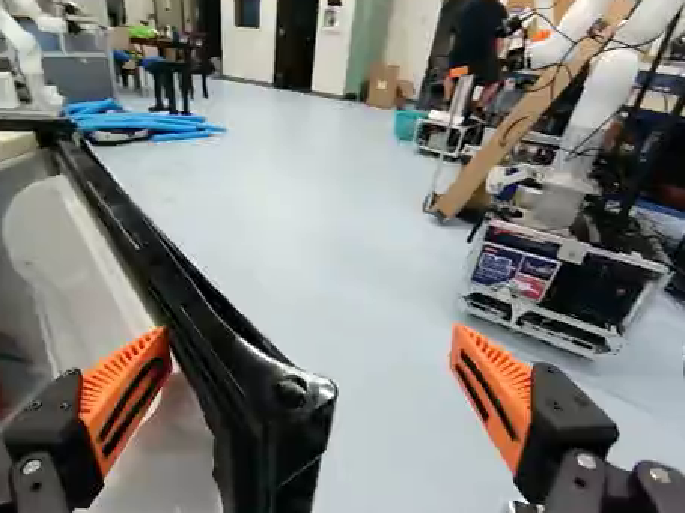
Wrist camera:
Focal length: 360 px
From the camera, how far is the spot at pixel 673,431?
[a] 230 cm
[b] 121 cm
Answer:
b
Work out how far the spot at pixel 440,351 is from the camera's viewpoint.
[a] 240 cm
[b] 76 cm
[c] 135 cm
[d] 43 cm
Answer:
c
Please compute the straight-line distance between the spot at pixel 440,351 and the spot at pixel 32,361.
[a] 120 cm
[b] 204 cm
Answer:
a
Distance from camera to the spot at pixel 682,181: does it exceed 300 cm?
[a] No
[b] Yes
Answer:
a
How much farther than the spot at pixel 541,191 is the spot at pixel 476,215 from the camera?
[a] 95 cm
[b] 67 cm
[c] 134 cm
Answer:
a
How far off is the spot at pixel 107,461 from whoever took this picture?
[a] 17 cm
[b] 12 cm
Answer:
b
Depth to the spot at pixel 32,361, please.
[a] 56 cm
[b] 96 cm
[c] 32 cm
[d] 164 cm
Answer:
a
